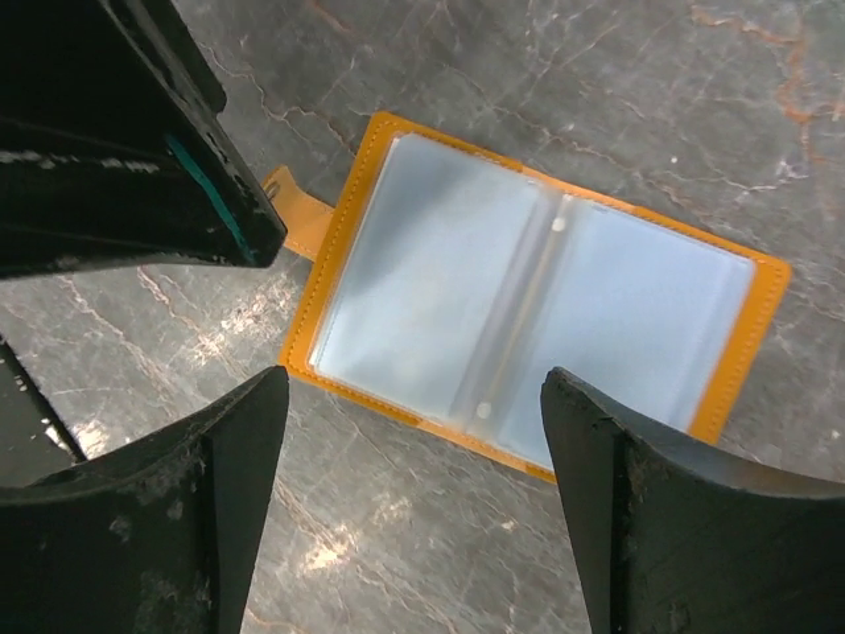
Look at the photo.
**How far does the hand have to reach forward to get level with the card holder near <470, 274> (inches)? No need to be exact.**
2 inches

